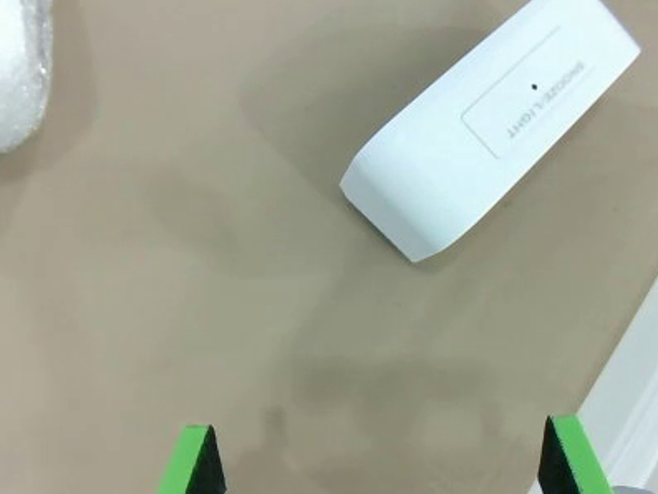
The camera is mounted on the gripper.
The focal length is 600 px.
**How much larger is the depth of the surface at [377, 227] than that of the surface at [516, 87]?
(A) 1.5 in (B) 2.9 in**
A

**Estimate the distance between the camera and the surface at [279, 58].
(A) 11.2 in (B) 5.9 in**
A

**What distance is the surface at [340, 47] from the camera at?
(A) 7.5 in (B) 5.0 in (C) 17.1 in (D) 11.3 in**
D

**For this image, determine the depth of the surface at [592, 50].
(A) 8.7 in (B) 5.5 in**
A

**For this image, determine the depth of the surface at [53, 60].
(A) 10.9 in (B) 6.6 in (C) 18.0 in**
A

